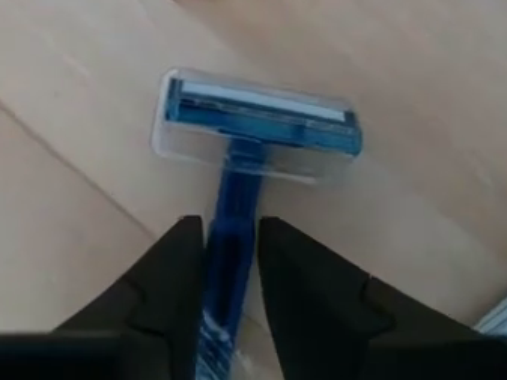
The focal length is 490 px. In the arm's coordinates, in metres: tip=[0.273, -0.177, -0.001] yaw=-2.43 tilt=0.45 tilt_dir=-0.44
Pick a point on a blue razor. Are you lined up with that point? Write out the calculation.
Blue razor: pixel (289, 131)
Going straight down, the gripper lands at: (232, 242)
Offset right in the image: about 0.012 m
Offset up in the image: about 0.024 m
Image right, in the arm's axes = (cos(yaw), sin(yaw)) = (cos(-2.43), sin(-2.43)) = (-0.757, -0.653)
Image up, in the arm's axes = (-sin(yaw), cos(yaw)) = (0.653, -0.757)
Move = offset right * image right + offset up * image up = 0.012 * (-0.757, -0.653) + 0.024 * (0.653, -0.757) = (0.007, -0.026) m
Goal = tip + move = (0.273, -0.177) + (0.007, -0.026) = (0.280, -0.203) m
Length of the move = sqrt(0.007^2 + (-0.026)^2) = 0.027 m
Lined up (within 0.02 m)? 0.027 >= 0.02, so no
